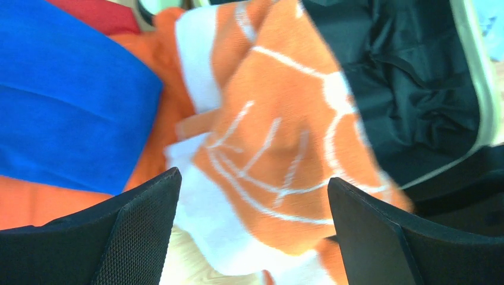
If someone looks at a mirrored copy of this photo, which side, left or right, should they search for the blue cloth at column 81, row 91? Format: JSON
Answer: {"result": "right"}
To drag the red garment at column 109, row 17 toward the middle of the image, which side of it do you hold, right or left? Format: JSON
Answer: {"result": "right"}
